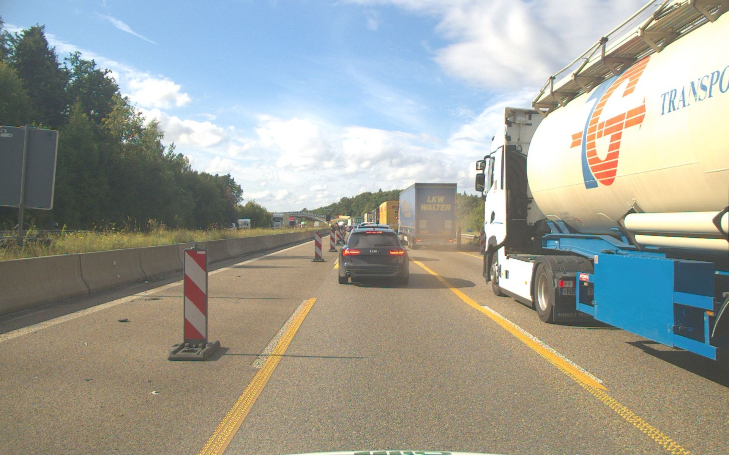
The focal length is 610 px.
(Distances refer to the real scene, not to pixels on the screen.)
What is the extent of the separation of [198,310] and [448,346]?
10.3 feet

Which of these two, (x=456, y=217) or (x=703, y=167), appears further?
(x=456, y=217)

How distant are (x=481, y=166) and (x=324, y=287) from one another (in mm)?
4693

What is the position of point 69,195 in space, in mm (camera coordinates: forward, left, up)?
(56900, 27931, 2546)

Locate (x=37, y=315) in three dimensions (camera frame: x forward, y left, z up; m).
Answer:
(9.99, 5.42, -1.43)

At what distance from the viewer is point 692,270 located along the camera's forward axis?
565 centimetres

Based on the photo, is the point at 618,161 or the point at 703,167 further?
the point at 618,161

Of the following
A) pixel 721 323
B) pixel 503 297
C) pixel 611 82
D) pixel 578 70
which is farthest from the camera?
pixel 503 297

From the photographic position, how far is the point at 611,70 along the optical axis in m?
8.64

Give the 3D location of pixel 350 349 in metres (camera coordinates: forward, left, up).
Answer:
(7.66, 0.25, -1.49)

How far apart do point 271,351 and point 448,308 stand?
4.92 meters

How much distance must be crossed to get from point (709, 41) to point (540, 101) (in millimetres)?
5199

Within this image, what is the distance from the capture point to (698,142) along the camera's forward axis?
18.3 ft

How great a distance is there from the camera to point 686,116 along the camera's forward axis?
18.7 feet

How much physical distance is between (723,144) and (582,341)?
12.4 ft

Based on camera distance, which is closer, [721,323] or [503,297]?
[721,323]

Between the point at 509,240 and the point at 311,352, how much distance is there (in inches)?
281

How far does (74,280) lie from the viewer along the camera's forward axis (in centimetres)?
1277

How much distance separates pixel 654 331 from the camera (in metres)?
6.38

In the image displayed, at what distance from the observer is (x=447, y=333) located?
29.0ft

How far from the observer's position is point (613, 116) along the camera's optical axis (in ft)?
24.2

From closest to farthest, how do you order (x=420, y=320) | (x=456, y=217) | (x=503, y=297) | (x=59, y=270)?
(x=420, y=320) → (x=59, y=270) → (x=503, y=297) → (x=456, y=217)

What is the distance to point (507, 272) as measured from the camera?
12.8 m
